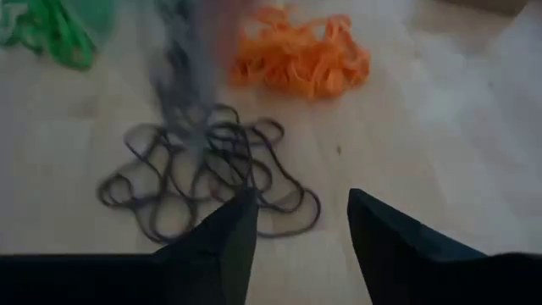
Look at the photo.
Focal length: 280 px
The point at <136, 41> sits 260mm from the camera.
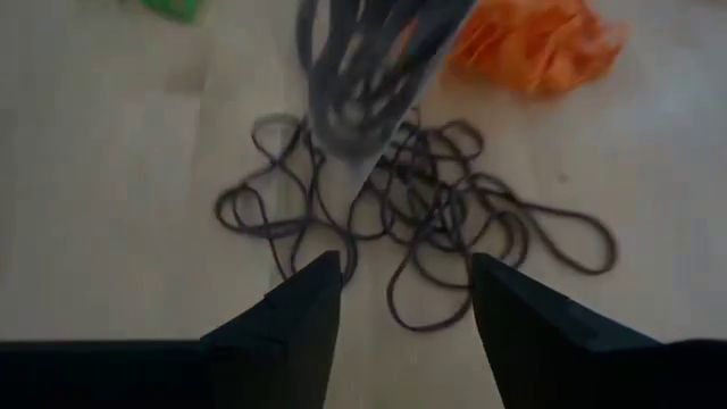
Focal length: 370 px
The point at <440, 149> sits 189mm from the camera.
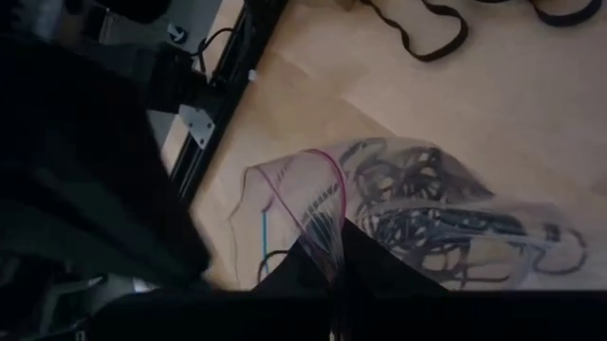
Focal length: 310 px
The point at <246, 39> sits 444mm from the camera.
